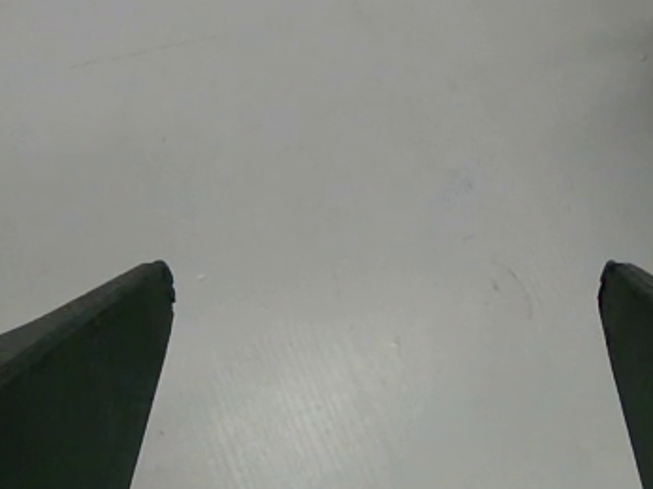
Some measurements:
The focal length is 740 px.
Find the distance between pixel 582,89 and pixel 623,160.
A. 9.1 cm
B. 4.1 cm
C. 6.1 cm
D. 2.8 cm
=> C
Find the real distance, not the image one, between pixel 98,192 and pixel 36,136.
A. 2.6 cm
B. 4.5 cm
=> B
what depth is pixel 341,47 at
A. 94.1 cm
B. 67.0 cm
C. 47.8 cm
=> C
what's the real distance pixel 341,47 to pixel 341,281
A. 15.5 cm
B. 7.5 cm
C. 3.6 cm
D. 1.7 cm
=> A
